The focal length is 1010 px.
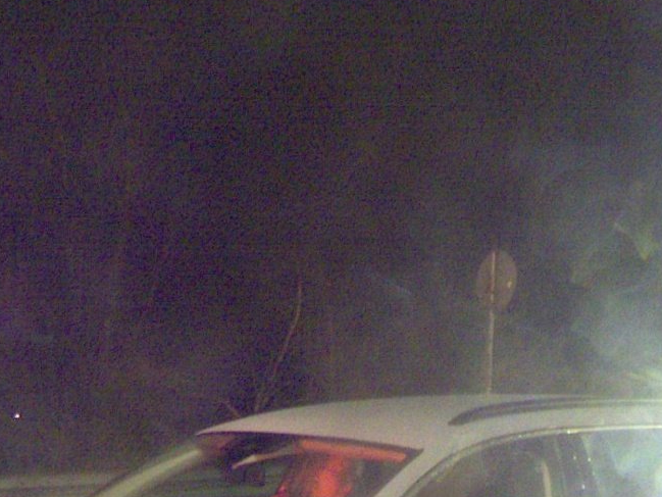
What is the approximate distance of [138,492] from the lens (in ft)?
11.6

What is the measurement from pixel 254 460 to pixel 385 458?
423mm

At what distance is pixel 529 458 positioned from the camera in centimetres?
300

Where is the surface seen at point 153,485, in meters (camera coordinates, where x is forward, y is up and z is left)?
(3.50, -0.80, 0.63)

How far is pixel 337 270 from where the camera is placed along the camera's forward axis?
1661 cm

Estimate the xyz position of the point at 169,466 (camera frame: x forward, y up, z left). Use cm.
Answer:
(356, -75, 57)

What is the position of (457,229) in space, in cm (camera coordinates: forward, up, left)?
(2378, 39, -294)

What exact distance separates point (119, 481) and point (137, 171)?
46.4 ft

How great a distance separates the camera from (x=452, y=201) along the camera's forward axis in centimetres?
2415

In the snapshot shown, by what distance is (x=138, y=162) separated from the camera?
17.0 m

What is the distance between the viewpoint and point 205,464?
3.34 meters

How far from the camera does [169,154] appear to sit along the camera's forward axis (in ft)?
56.2

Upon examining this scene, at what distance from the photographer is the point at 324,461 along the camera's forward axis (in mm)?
2969

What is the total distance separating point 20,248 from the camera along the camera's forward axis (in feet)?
59.5
